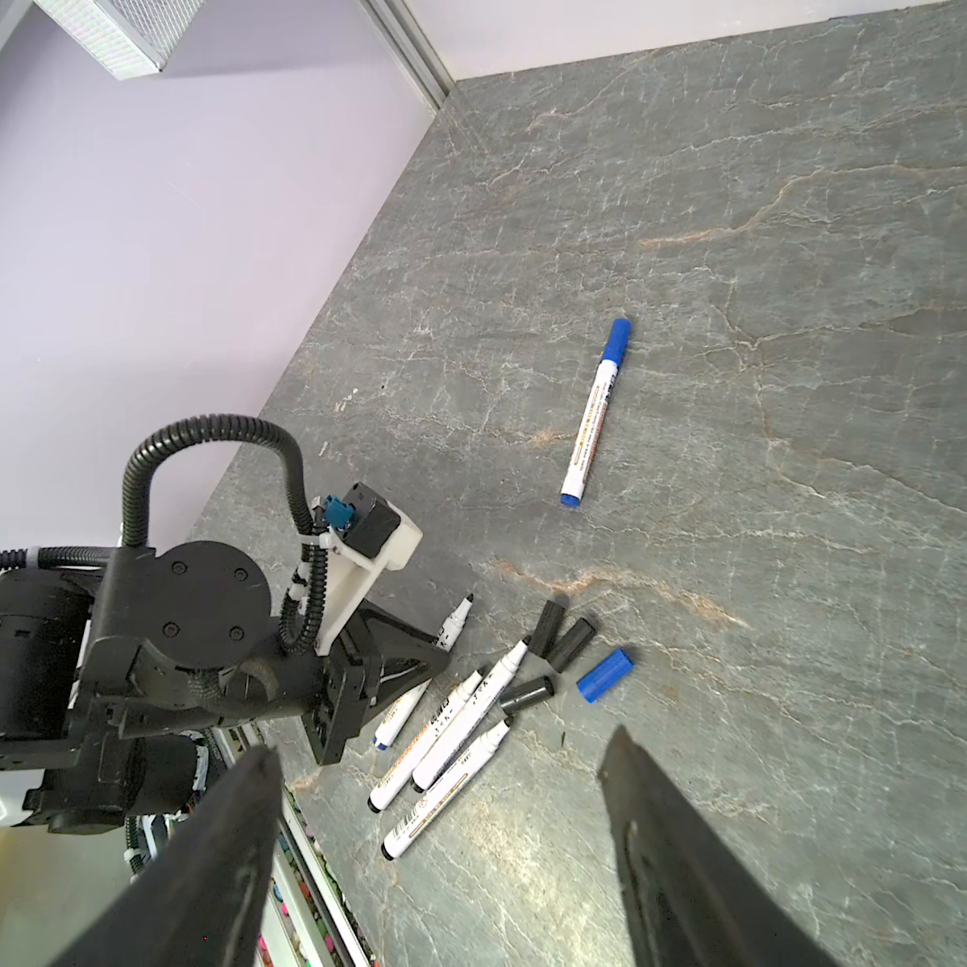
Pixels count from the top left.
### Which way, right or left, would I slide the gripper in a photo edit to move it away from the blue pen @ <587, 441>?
left

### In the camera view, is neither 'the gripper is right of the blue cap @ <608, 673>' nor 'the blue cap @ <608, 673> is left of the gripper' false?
no

